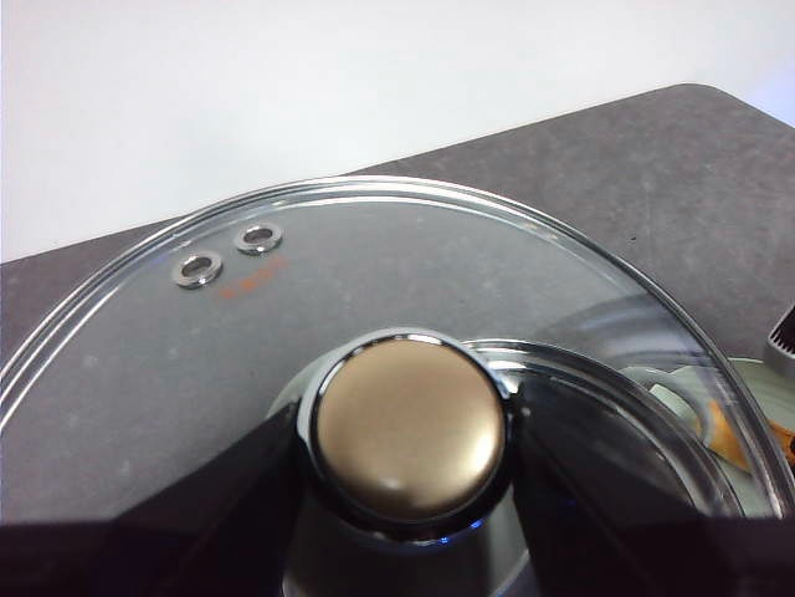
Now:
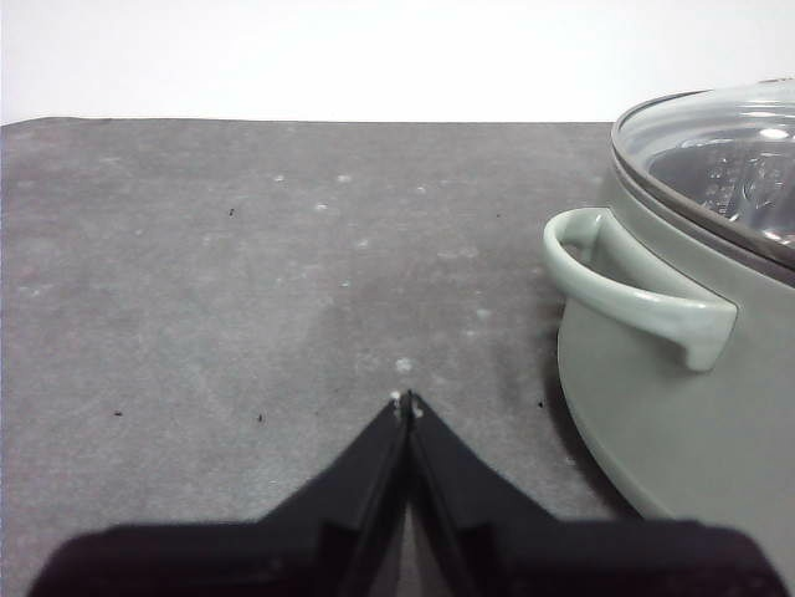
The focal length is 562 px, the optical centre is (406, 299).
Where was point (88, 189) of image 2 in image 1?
out of view
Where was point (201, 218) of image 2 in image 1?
out of view
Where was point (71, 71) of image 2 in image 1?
out of view
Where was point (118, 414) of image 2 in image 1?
out of view
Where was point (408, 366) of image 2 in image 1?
out of view
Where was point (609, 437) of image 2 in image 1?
out of view
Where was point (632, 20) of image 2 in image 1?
[341, 100]
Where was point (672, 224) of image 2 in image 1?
out of view
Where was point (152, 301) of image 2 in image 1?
out of view
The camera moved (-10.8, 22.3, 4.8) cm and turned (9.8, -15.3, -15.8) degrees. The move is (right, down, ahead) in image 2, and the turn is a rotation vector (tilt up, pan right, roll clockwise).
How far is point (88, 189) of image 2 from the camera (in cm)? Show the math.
Match in image 1: out of view, so can't triangulate
Depth ≈ 53.5 cm
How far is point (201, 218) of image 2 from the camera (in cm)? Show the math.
Match in image 1: out of view, so can't triangulate
Depth ≈ 48.6 cm
